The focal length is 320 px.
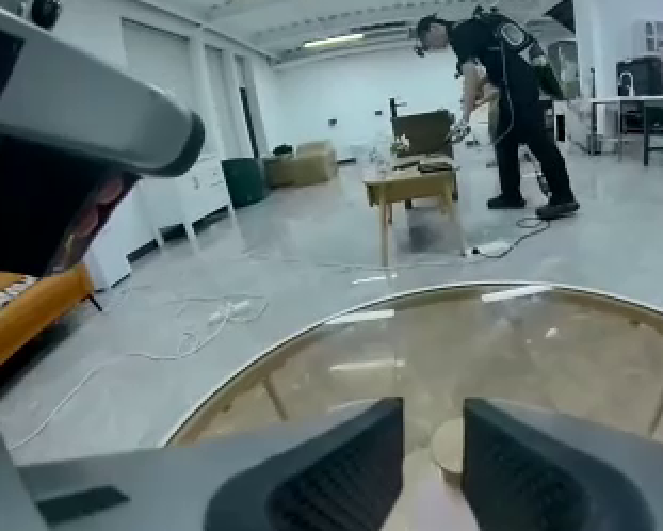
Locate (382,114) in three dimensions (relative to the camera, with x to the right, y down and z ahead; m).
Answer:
(0.724, -2.432, 4.836)

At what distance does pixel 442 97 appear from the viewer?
4.425 meters

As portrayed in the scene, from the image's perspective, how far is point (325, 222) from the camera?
2704 millimetres

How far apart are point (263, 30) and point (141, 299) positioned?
15.917 feet

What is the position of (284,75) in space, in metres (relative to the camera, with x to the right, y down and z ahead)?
(-0.969, -3.236, 5.252)

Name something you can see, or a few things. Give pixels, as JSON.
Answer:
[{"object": "container", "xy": [446, 523]}]

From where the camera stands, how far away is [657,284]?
79.5cm

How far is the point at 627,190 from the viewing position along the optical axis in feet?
5.539

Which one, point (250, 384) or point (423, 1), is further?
point (423, 1)

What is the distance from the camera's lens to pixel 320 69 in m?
5.000

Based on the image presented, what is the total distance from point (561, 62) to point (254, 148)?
5.505 metres

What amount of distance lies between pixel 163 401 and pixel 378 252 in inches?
49.14

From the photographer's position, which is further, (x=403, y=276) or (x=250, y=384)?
(x=403, y=276)

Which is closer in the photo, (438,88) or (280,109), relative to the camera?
(438,88)

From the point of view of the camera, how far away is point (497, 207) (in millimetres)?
2028

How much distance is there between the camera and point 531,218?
66.78 inches

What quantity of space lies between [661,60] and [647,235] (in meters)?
3.470

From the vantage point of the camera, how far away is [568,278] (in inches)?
41.29
